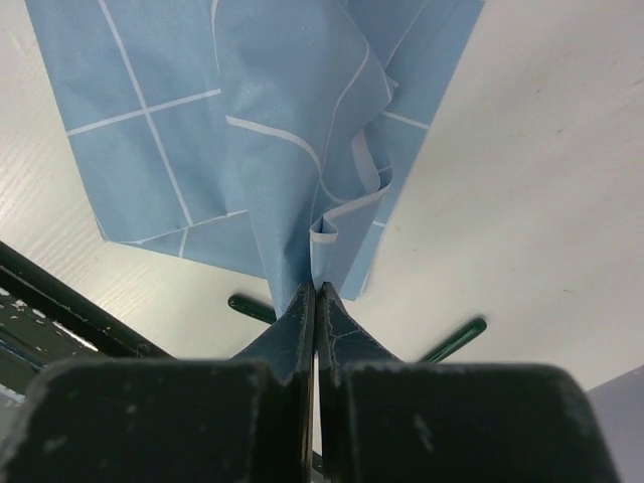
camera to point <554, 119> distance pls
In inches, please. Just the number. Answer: 11.0
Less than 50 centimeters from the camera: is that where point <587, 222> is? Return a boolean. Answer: true
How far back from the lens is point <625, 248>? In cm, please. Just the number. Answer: 33.3
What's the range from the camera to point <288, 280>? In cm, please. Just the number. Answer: 14.9
